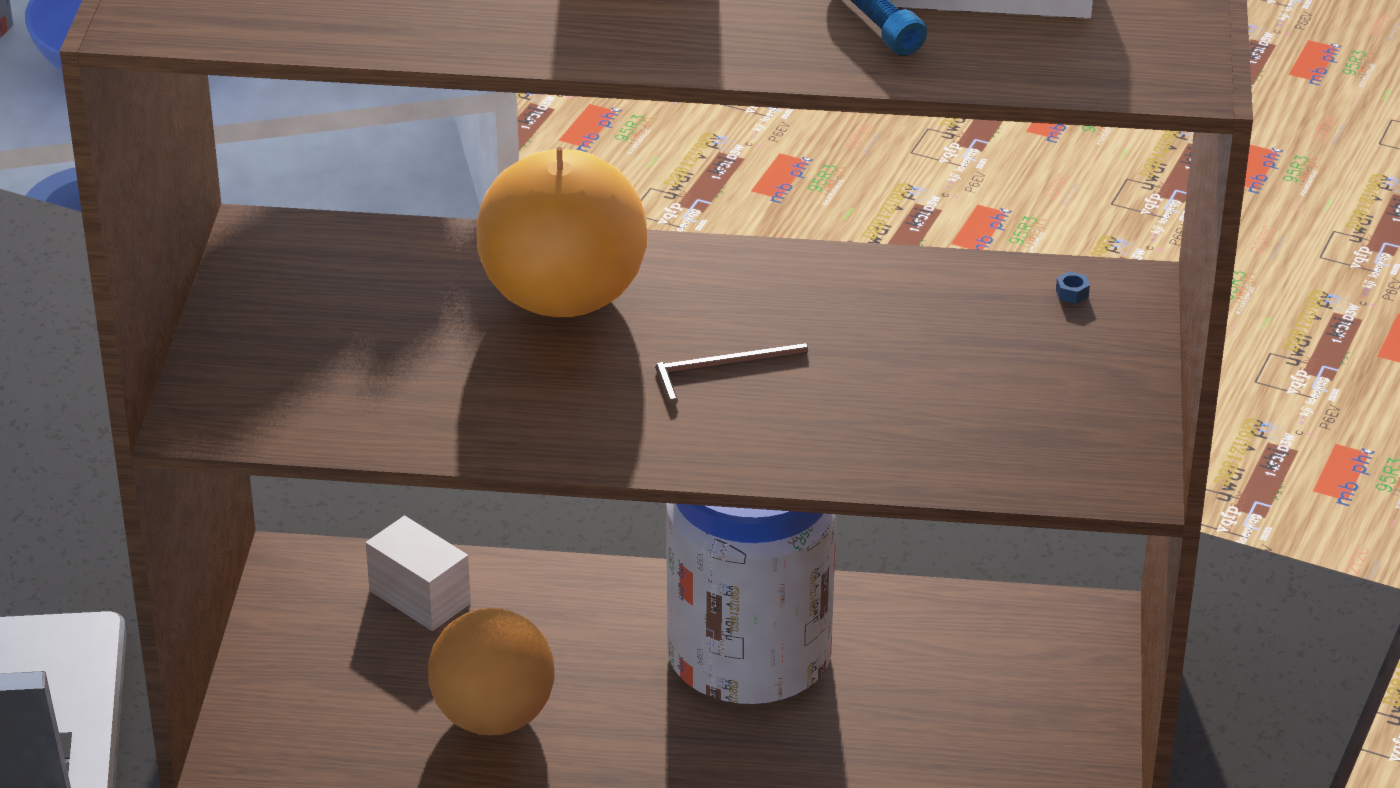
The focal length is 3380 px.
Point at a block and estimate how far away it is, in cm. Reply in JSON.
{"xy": [418, 573], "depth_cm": 155.9}
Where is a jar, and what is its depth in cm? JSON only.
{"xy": [749, 600], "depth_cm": 148.8}
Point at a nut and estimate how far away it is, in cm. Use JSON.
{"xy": [1072, 287], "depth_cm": 146.0}
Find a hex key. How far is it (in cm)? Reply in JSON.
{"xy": [718, 362], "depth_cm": 141.4}
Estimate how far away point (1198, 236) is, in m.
1.363
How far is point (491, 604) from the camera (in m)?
1.588
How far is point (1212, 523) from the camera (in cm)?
298.4
